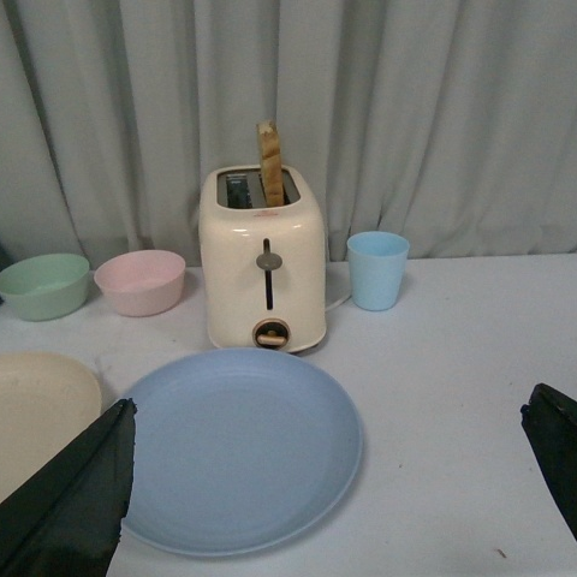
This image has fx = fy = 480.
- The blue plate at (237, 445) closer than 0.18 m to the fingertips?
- no
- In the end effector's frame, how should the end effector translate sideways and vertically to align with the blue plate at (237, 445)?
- 0.040 m to the left; 0.261 m down
